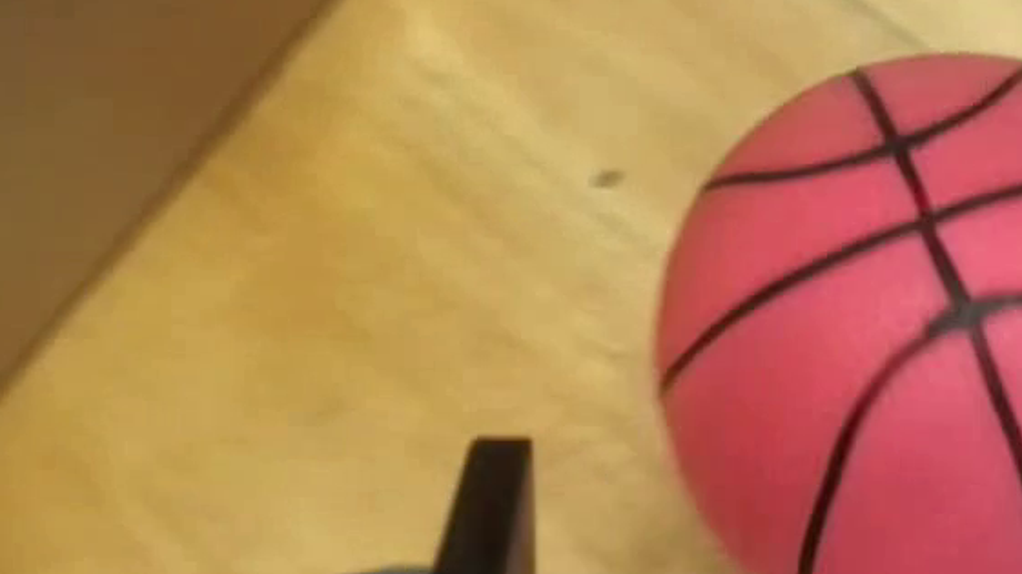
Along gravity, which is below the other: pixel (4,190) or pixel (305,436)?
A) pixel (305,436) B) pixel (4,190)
A)

